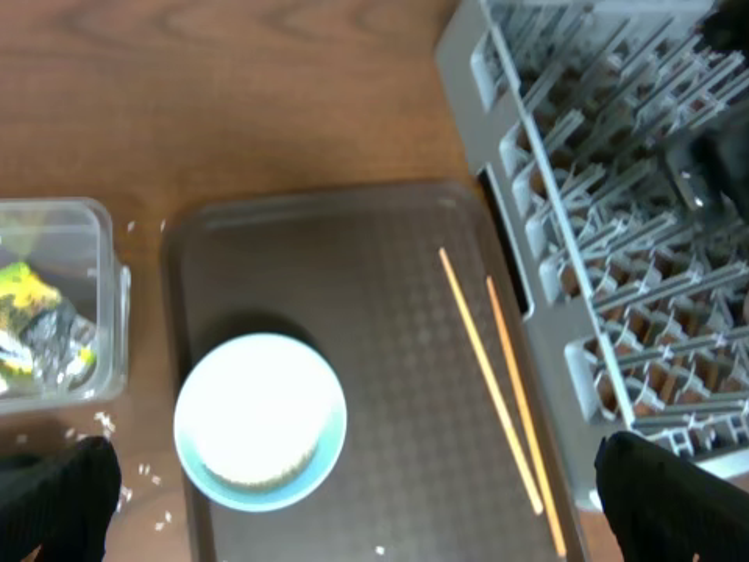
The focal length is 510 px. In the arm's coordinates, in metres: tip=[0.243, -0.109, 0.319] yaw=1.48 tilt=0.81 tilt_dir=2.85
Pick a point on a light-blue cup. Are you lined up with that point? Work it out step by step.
Light-blue cup: pixel (256, 344)
Spot straight below the gripper: (271, 458)
Error right in the picture ≈ -0.017 m
Error up in the picture ≈ 0.080 m
Picture right, in the arm's axes = (cos(yaw), sin(yaw)) = (cos(1.48), sin(1.48)) = (0.091, 0.996)
Picture up, in the arm's axes = (-sin(yaw), cos(yaw)) = (-0.996, 0.091)
Move = error right × picture right + error up × picture up = -0.017 × (0.091, 0.996) + 0.080 × (-0.996, 0.091) = (-0.081, -0.010) m
New position = tip + move = (0.243, -0.109) + (-0.081, -0.010) = (0.162, -0.119) m
Distance to move = √((-0.081)² + (-0.010)²) = 0.082 m
Lined up (within 0.02 m)? 0.082 ≥ 0.02, so no
